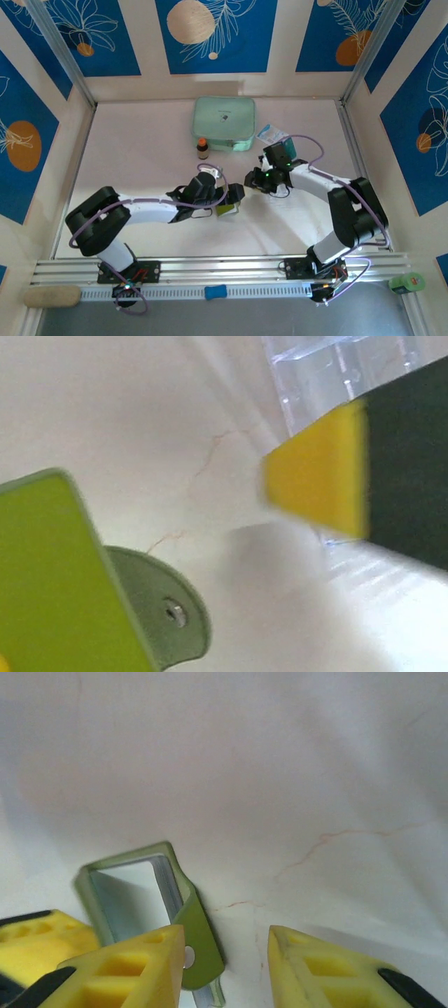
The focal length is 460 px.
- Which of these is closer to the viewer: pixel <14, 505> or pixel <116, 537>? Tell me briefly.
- In the comparison between pixel <14, 505> and pixel <116, 537>, the closer to the camera is pixel <14, 505>.
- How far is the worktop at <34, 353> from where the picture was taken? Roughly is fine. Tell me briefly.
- From the viewpoint of this photo, the worktop at <34, 353> is 15 cm away.
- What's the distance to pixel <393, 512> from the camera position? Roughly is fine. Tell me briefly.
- The distance between the lens and pixel <393, 512> is 11 cm.
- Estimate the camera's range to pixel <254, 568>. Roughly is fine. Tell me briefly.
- Looking through the camera, pixel <254, 568> is about 20 cm away.
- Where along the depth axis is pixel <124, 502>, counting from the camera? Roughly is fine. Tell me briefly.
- From the lens, pixel <124, 502> is about 16 cm away.
